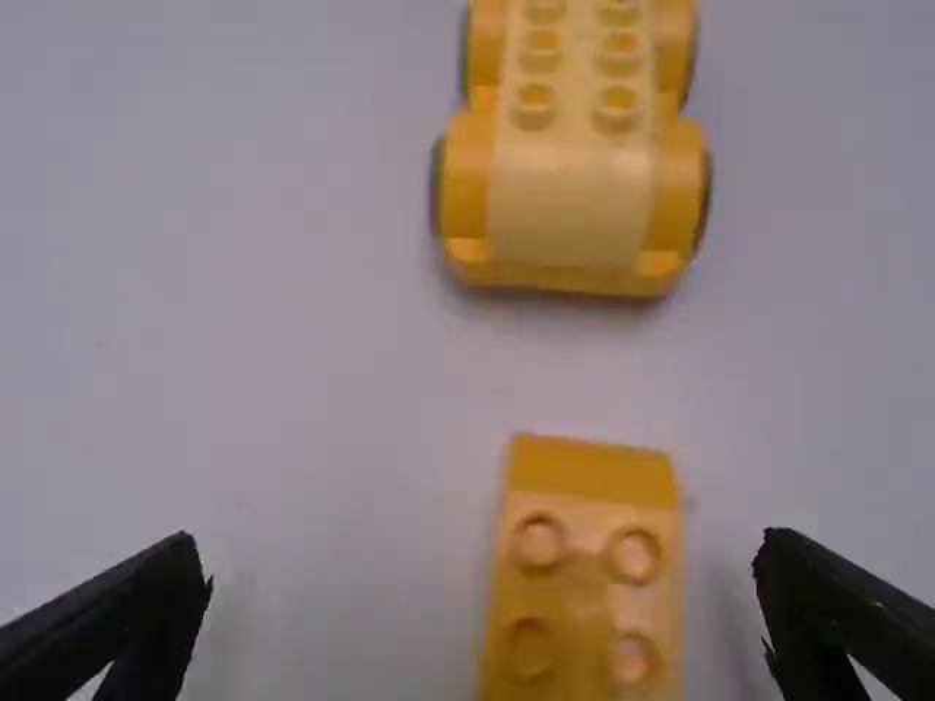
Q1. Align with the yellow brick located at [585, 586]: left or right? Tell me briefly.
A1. Compared with the jaws, the yellow brick located at [585, 586] is off to the right.

